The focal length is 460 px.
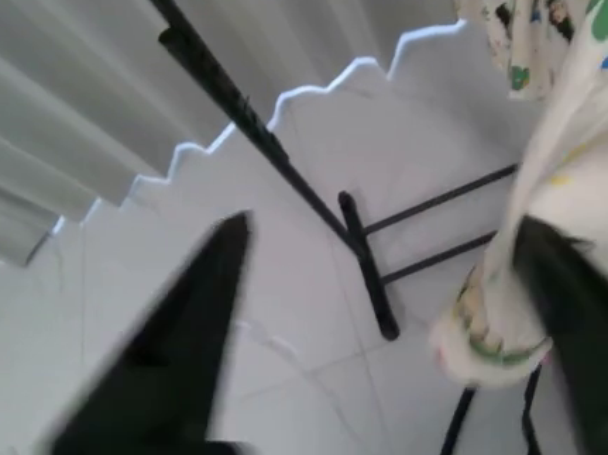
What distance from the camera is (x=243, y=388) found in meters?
1.132

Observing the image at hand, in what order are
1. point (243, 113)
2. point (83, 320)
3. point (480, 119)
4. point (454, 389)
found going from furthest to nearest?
point (83, 320) > point (480, 119) > point (454, 389) > point (243, 113)

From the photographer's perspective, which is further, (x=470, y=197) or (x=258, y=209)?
(x=258, y=209)

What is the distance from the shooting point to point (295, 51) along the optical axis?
1316 millimetres

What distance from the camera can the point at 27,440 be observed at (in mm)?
1348

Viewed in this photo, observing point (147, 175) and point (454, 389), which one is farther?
point (147, 175)

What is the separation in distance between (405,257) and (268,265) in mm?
375

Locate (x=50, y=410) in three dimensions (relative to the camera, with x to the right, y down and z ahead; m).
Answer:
(-0.720, 0.524, 1.353)

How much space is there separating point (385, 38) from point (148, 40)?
0.637m

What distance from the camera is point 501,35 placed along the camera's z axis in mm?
672

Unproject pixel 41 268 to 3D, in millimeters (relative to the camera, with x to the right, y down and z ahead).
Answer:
(-868, 138, 1597)

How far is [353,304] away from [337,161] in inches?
16.92

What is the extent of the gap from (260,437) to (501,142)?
928 mm

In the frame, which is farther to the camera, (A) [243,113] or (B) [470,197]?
(B) [470,197]

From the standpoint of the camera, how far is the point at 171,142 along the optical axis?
5.006 ft

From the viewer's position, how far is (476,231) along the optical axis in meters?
1.050

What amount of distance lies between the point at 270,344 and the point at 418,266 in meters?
0.415

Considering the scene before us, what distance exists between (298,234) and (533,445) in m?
0.770

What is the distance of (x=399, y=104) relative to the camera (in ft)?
4.274

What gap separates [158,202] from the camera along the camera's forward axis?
1.523 meters

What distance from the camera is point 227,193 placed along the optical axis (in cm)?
142.4

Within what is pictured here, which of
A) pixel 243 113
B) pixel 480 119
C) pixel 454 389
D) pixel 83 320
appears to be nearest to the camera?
pixel 243 113

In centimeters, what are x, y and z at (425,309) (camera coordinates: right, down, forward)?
(27.9, 18.8, 102.5)
